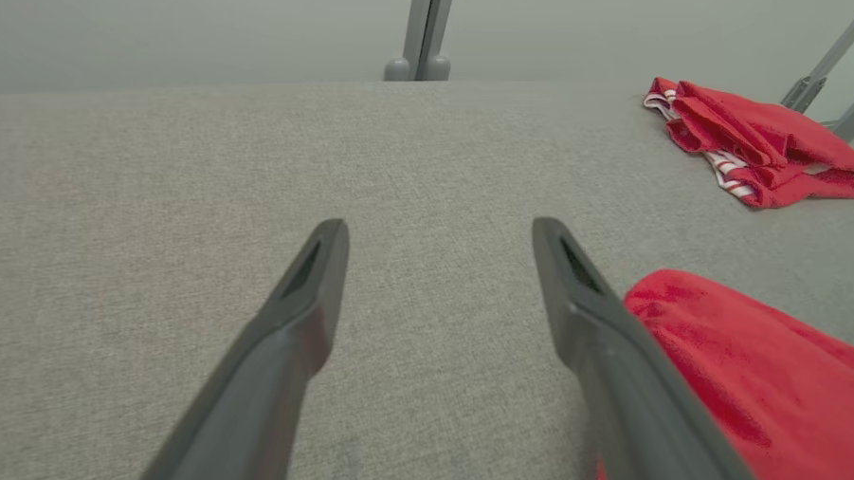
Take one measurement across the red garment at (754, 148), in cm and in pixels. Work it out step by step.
Physical span ≈ 21.0 cm
Edge pixels: (649, 91), (845, 198)
Span in the image = √((845 - 649)² + (198 - 91)²) = 223 px
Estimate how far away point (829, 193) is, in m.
0.429
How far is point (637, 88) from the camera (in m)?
0.538
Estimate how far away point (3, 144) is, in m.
0.282
